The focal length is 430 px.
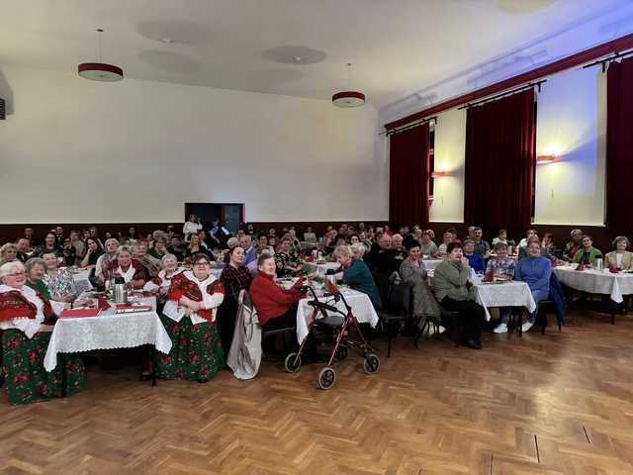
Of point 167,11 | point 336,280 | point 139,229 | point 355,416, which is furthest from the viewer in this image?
point 139,229

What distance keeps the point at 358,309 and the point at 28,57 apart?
10.0m

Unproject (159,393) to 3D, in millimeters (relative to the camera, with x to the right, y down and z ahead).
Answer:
(-1388, 1380, 3789)

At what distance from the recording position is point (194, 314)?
401 cm

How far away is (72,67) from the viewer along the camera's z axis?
411 inches

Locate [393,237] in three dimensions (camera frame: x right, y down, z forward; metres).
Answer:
(1.17, 0.01, 6.52)

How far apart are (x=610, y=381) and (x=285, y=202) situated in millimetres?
10353

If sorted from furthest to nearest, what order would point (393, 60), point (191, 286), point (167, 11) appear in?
point (393, 60) > point (167, 11) > point (191, 286)

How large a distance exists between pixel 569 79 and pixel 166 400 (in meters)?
8.89

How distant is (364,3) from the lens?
273 inches

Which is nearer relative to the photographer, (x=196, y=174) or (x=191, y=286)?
(x=191, y=286)

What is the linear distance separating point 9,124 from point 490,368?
11818mm

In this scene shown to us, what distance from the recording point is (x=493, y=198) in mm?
9922

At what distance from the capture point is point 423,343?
5.25 meters

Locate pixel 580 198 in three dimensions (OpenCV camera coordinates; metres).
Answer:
(5.08, -0.75, 8.25)

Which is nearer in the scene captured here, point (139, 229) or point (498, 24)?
point (498, 24)

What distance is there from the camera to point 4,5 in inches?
281

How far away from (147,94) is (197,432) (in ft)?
35.1

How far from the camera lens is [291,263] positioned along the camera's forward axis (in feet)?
22.4

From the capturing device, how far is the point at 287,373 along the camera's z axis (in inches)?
167

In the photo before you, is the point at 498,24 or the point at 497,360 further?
the point at 498,24

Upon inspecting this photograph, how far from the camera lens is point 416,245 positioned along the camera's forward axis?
18.1ft

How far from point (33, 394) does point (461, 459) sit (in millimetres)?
3420
